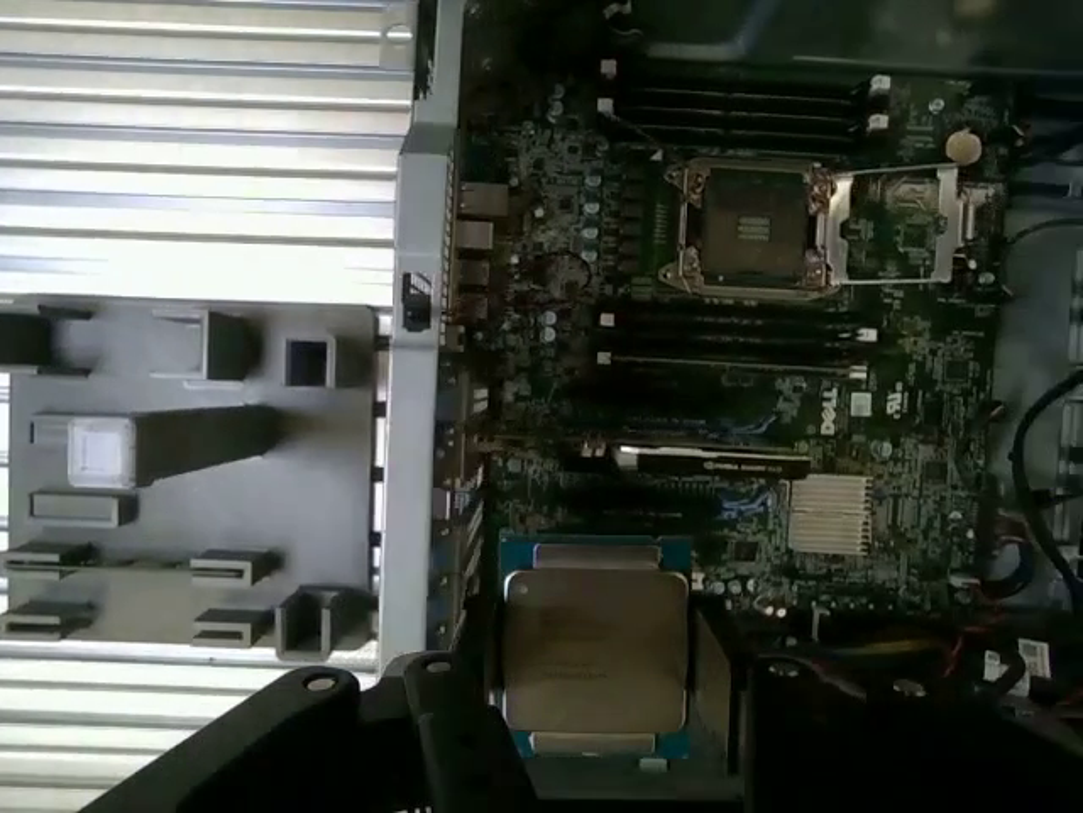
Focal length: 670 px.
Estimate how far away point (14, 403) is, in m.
0.395
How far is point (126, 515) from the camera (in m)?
0.395
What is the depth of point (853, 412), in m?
0.381
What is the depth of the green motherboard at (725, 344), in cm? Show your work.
Real size ≈ 29.7 cm
Edges: (474, 342), (993, 347)
Apparent size = √((993 - 474)² + (347 - 342)²) = 519 px
Depth = focal length × real size / apparent size = 670 × 29.7 / 519 = 38.3 cm
